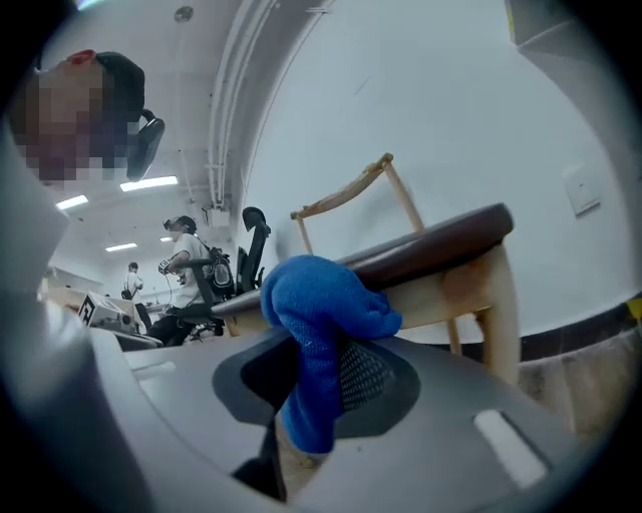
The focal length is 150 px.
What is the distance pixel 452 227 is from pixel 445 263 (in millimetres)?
18

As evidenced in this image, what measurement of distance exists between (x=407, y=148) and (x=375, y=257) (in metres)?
0.490

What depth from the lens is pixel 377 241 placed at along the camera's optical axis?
53.5 centimetres

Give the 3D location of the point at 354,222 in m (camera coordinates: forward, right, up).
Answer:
(0.613, 0.137, 0.119)

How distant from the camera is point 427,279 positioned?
0.090 m

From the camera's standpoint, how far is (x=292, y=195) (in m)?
1.022

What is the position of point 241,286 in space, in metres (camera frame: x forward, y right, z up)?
(0.961, -0.558, -0.241)

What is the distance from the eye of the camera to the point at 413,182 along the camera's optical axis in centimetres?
39.0

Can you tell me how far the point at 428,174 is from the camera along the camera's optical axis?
350mm

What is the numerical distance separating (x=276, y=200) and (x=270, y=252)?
0.590 metres

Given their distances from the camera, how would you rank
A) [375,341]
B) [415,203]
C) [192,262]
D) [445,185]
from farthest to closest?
[192,262]
[415,203]
[445,185]
[375,341]

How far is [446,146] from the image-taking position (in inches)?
11.33

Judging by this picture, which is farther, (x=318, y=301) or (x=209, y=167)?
(x=209, y=167)

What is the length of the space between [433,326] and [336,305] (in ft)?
1.641

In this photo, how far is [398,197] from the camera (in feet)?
1.451

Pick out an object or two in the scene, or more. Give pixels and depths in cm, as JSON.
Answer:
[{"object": "blue cloth", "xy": [321, 311], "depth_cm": 8.2}]

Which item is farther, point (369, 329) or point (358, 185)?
point (358, 185)

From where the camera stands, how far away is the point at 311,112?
72.0 cm
